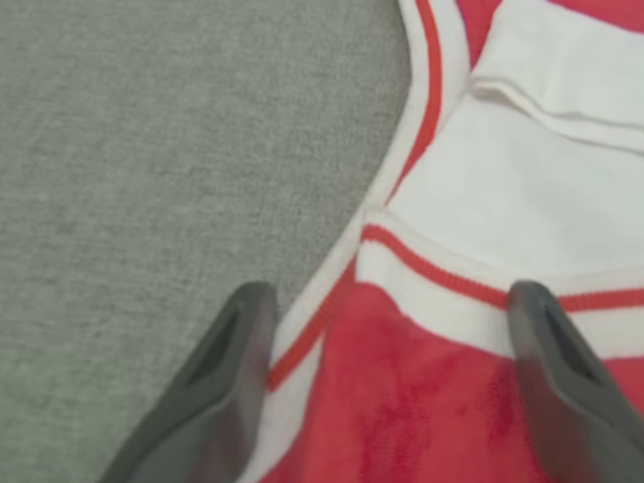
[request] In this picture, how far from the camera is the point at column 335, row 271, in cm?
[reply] 11.5 cm
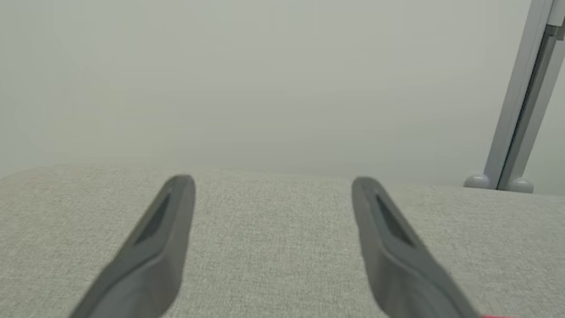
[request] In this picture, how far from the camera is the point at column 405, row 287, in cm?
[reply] 7.5 cm
